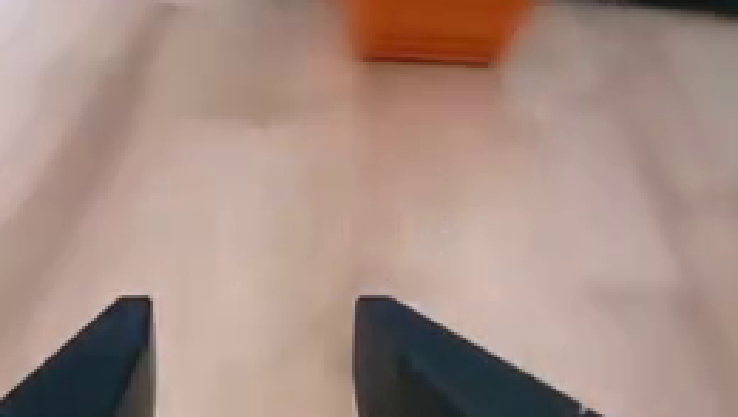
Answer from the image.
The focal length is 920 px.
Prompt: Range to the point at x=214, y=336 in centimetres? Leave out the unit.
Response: 32.8

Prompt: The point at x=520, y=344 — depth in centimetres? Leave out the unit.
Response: 35.7

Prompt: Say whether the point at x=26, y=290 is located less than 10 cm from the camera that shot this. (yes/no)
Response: No.

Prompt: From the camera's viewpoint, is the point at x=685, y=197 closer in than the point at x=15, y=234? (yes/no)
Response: No.

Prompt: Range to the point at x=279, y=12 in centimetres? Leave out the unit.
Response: 61.6

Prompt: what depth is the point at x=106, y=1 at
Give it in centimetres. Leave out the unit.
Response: 58.9

